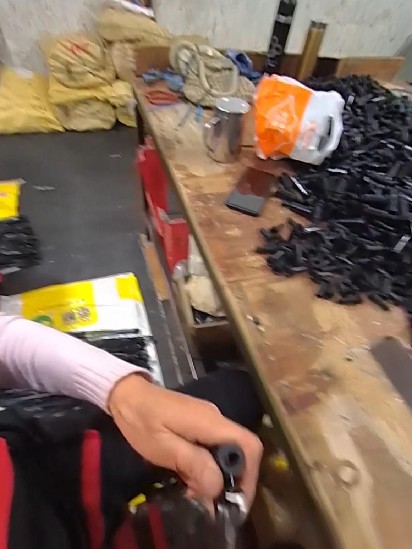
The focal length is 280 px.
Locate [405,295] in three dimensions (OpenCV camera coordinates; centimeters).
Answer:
(33.1, 3.5, 46.5)

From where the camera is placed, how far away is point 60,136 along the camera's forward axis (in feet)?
6.258

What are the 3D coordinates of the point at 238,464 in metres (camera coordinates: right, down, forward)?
(0.023, 0.131, 0.194)

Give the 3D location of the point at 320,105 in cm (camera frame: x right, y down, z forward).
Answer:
(24.8, -36.6, 61.3)

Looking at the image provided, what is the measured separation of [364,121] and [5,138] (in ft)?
6.960

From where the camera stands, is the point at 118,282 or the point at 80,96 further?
the point at 80,96

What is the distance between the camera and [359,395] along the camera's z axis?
36.8cm

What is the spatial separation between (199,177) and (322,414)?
504 mm

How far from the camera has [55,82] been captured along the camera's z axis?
1.794 metres

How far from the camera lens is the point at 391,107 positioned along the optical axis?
79.7 cm

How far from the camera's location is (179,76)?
932mm

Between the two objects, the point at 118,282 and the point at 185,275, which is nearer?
the point at 185,275

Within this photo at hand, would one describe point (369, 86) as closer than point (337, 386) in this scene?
No

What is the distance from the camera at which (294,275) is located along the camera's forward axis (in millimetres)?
483

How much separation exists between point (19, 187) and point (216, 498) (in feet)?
6.078

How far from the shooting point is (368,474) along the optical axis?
31.5 cm

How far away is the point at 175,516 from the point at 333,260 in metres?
0.849

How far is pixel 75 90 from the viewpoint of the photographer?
185.9cm

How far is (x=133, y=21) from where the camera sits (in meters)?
1.906

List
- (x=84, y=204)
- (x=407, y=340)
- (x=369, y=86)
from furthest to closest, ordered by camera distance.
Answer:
(x=84, y=204) > (x=369, y=86) > (x=407, y=340)

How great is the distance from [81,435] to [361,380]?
0.384 meters

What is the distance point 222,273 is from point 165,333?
0.782m

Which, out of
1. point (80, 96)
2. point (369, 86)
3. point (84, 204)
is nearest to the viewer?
point (369, 86)
